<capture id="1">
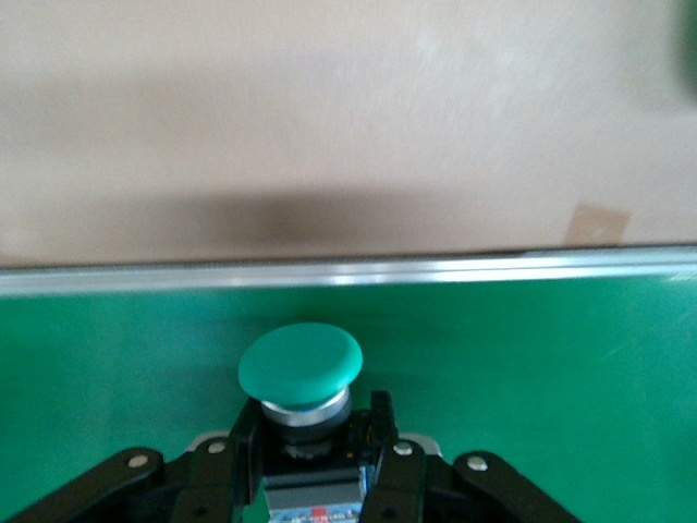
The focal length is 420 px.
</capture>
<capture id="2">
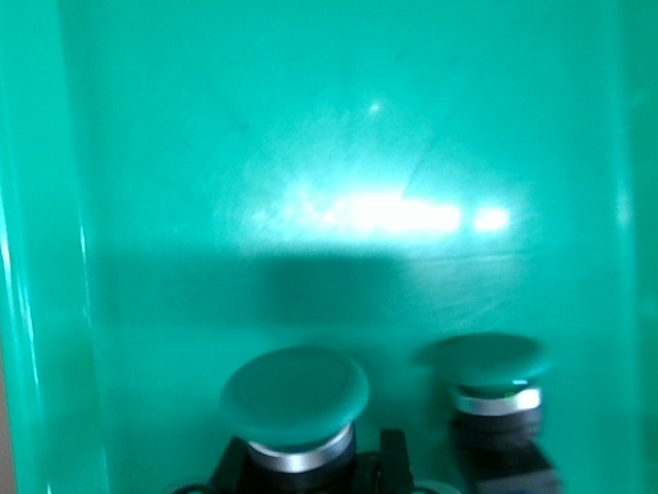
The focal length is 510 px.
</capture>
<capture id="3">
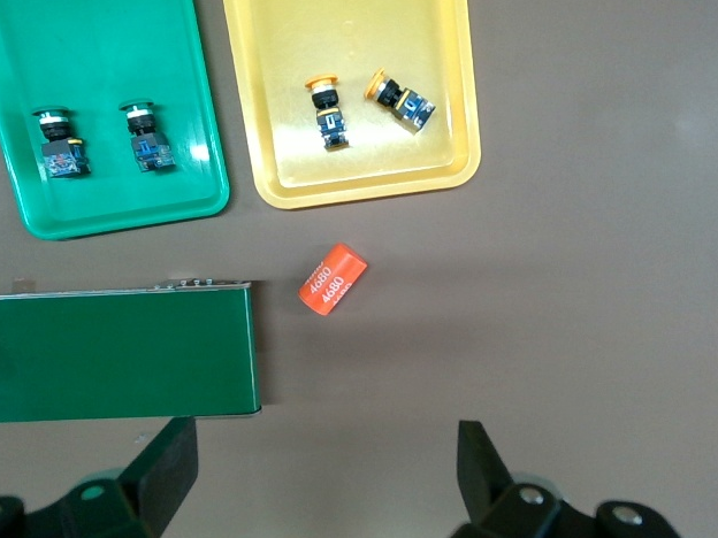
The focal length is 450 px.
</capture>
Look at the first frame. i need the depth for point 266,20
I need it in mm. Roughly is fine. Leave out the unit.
200
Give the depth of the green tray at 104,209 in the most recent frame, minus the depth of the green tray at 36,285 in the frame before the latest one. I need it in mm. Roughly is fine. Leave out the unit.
362
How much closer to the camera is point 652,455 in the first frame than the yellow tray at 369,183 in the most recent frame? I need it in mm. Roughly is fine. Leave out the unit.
353
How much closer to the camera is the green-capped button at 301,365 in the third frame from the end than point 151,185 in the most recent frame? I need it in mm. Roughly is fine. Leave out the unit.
413
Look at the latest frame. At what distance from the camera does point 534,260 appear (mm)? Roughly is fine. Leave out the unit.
557
